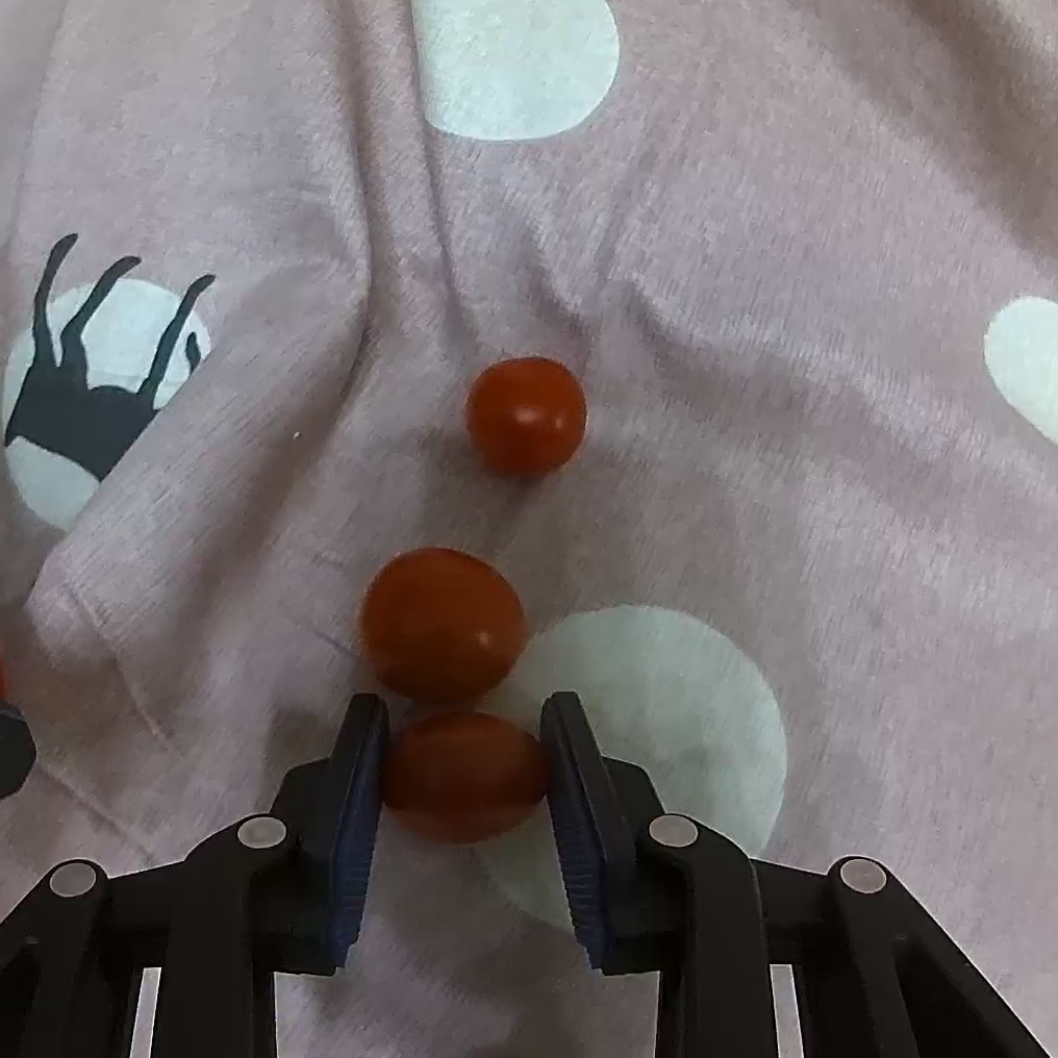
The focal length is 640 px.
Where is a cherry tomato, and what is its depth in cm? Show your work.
Pixel: (442, 624)
Opposite edges: (368, 590), (513, 663)
Size in pixels = sqrt((513 - 368)^2 + (663 - 590)^2) = 162 px
Actual size: about 3.1 cm
Distance = focal length * actual size / size in pixels = 640 * 3.1 / 162 = 12.2 cm
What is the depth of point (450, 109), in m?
0.133
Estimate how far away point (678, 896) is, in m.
0.070
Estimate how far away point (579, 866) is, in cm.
8.4
